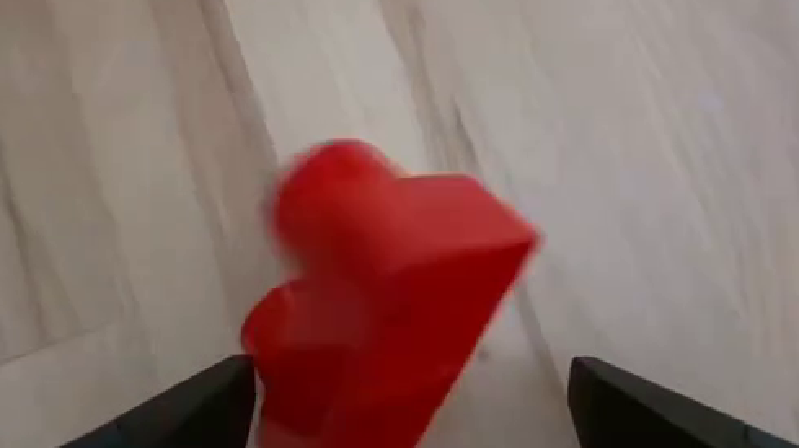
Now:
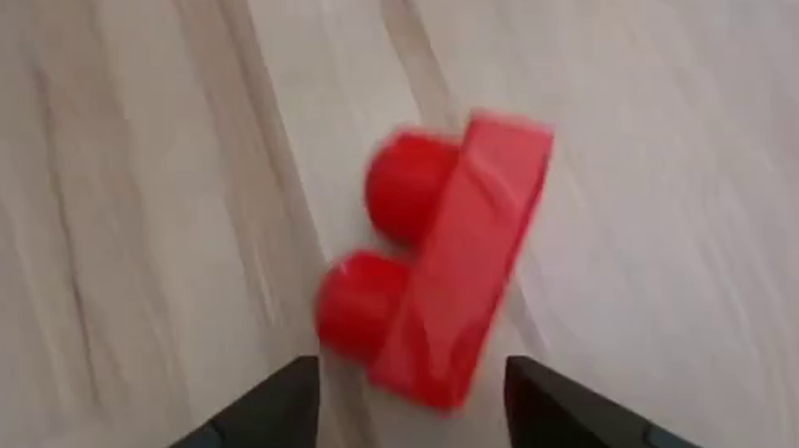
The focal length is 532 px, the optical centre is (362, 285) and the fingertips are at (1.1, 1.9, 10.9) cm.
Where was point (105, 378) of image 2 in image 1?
[49, 300]
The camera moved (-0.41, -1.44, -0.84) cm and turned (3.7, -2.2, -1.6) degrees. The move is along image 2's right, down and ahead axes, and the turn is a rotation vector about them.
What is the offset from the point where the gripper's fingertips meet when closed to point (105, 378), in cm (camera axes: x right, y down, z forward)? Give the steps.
In image 1: (49, 300)
Lens distortion: small
Corrected for the turn = (49, 300) rotated by (-3.7, 2.2, 1.6) degrees = (74, 325)
Disparity in y = 325 − 378 = -53 px
Pixels from centre = 325 − 285 = 40 px
Depth = (focal length × move down − pixels from centre × move ahead) ÷ disparity = (532 × (-1.44) − 40 × (-0.84)) ÷ (-53) = (-766.08 − (-33.6)) ÷ (-53) = -732.48 ÷ (-53) = 13.8 cm
Right of the camera = (x − centre x) × depth ÷ focal length = (105 − 362) × 13.8 ÷ 532 = -6.7 cm
Down from the camera = (y − centre y) × depth ÷ focal length = (378 − 285) × 13.8 ÷ 532 = 2.4 cm
Offset = (right, down, depth) − fingertips = (-6.7, 2.4, 13.8) − (1.1, 1.9, 10.9) = (-7.8, 0.5, 2.9) cm
Would the fingertips close on that exact spot? no
